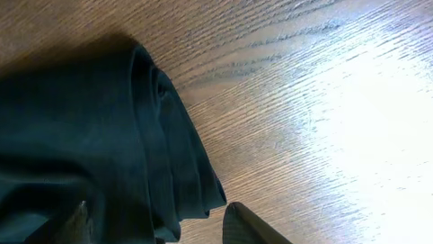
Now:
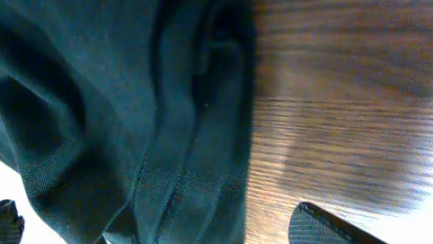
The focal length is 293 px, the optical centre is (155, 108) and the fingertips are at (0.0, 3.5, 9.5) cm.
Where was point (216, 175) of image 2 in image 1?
[189, 157]
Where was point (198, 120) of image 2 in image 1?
[167, 136]
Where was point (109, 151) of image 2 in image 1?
[122, 187]
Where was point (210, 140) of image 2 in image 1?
[177, 143]
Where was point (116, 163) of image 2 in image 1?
[130, 191]
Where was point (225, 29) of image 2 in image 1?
[161, 89]
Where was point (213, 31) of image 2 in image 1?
[158, 93]
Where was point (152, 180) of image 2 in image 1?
[158, 184]
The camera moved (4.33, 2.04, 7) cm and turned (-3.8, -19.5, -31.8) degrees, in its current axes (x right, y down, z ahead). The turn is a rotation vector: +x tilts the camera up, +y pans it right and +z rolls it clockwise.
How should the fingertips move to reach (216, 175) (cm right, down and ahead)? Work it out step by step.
In image 1: (189, 157)
Lens distortion: small
Corrected for the turn = (189, 157) rotated by (3.8, 19.5, 31.8) degrees = (262, 181)
Disparity in x = 262 - 216 = 46 px
Pixels from centre = 262 - 155 = 107 px
Depth = (focal length * move right - pixels from centre * move ahead) / disparity = (293 * 4.33 - 107 * 7) / 46 = (1268.69 - 749) / 46 = 519.69 / 46 = 11.3 cm
Right of the camera = (x - centre x) * depth / focal length = (216 - 155) * 11.3 / 293 = 2.4 cm
Down from the camera = (y - centre y) * depth / focal length = (175 - 108) * 11.3 / 293 = 2.6 cm
From the fingertips = (right, down, depth) - fingertips = (2.4, 2.6, 11.3) - (0.0, 3.5, 9.5) = (2.4, -0.9, 1.8) cm
Between the fingers? no
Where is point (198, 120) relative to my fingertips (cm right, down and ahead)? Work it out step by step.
In image 1: (167, 136)
Lens distortion: small
Corrected for the turn = (167, 136) rotated by (3.8, 19.5, 31.8) degrees = (254, 149)
Disparity in x = 254 - 198 = 56 px
Pixels from centre = 254 - 155 = 99 px
Depth = (focal length * move right - pixels from centre * move ahead) / disparity = (293 * 4.33 - 99 * 7) / 56 = (1268.69 - 693) / 56 = 575.69 / 56 = 10.3 cm
Right of the camera = (x - centre x) * depth / focal length = (198 - 155) * 10.3 / 293 = 1.5 cm
Down from the camera = (y - centre y) * depth / focal length = (120 - 108) * 10.3 / 293 = 0.4 cm
From the fingertips = (right, down, depth) - fingertips = (1.5, 0.4, 10.3) - (0.0, 3.5, 9.5) = (1.5, -3.1, 0.8) cm
Between the fingers? no
